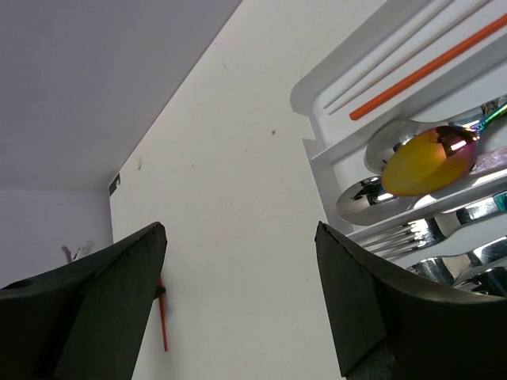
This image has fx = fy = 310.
| lateral correction for the red-orange chopstick at 460,49 | right |
| the iridescent utensil at 439,156 left-right relation to gripper | right |
| the white cutlery tray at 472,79 lateral side vs the fingertips | right |
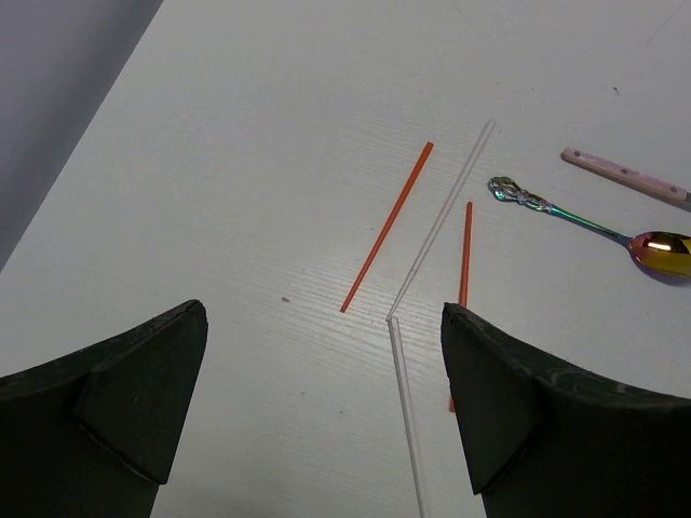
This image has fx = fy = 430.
| lateral correction for the iridescent spoon | right |
| the iridescent handle at 504,189 left-right relation to gripper | right |
